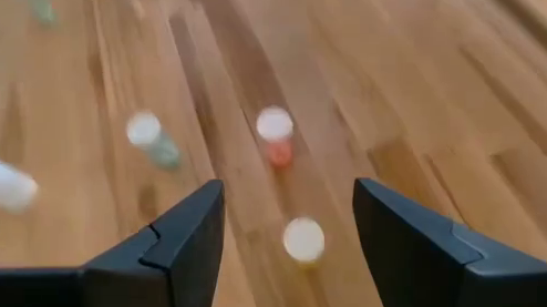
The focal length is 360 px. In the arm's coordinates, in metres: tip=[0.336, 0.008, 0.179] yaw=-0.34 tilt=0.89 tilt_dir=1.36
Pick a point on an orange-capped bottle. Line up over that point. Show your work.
Orange-capped bottle: at (276, 131)
Where the gripper would land: (313, 280)
Error right in the picture ≈ -0.019 m
Error up in the picture ≈ 0.097 m
Picture right, in the arm's axes = (cos(yaw), sin(yaw)) = (cos(-0.34), sin(-0.34)) = (0.943, -0.333)
Picture up, in the arm's axes = (-sin(yaw), cos(yaw)) = (0.333, 0.943)
Move = error right × picture right + error up × picture up = -0.019 × (0.943, -0.333) + 0.097 × (0.333, 0.943) = (0.014, 0.098) m
New position = tip + move = (0.336, 0.008) + (0.014, 0.098) = (0.350, 0.106) m
Length of the move = √(0.014² + 0.098²) = 0.099 m
Lined up already (within 0.02 m)? 0.099 ≥ 0.02, so no
